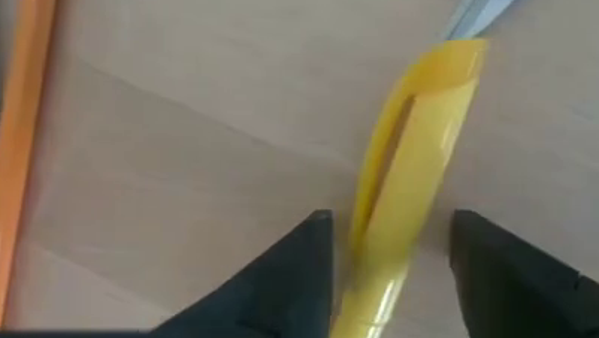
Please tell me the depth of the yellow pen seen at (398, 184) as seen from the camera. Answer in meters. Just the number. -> 0.100
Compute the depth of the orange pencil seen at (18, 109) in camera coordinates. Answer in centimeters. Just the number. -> 12.2
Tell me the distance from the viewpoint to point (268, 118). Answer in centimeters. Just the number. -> 11.2
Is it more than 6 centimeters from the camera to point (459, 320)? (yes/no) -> Yes
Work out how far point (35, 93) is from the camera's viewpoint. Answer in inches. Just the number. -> 4.8
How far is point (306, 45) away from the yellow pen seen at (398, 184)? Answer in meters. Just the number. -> 0.038
